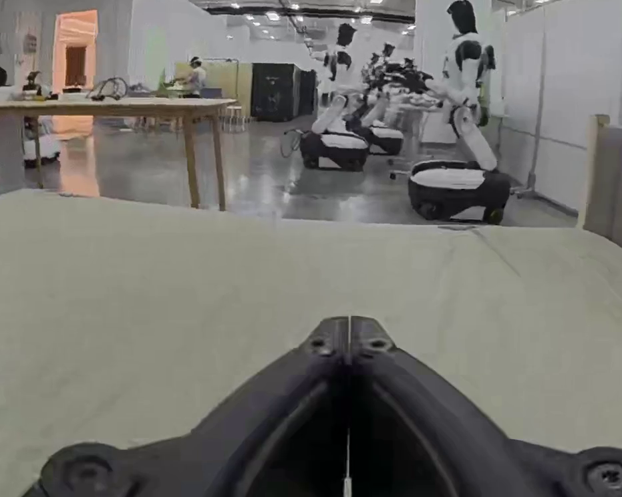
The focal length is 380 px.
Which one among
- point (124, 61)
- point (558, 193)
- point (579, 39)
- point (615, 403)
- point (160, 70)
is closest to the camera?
point (615, 403)

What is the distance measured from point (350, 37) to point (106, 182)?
2817mm

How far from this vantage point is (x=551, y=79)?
2505 millimetres

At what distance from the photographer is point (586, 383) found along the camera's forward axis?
0.42 m

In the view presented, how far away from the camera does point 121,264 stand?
75.8 centimetres

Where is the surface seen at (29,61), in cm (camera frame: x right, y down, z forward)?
(-565.7, -319.1, 550.3)

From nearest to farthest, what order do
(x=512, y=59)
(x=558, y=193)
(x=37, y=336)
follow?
1. (x=37, y=336)
2. (x=558, y=193)
3. (x=512, y=59)

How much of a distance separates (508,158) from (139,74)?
21.149 feet

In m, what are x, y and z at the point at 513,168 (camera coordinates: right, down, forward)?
(1.988, -0.727, 3.308)

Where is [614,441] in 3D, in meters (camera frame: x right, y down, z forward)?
(0.340, 0.257, 0.324)

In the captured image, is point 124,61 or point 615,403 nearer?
point 615,403

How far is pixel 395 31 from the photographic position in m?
7.10

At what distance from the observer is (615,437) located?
32.8 cm

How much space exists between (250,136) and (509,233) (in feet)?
18.22

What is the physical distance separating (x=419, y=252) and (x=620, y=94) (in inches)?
86.82

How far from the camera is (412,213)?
2657 mm

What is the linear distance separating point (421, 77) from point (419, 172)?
0.70m

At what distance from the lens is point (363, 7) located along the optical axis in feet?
23.14

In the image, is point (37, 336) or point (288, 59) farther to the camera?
point (288, 59)

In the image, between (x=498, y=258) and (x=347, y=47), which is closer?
(x=498, y=258)

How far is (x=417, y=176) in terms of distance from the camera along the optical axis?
2.48 metres

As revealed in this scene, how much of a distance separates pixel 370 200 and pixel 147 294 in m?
2.45

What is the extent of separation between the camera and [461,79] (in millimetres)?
2093
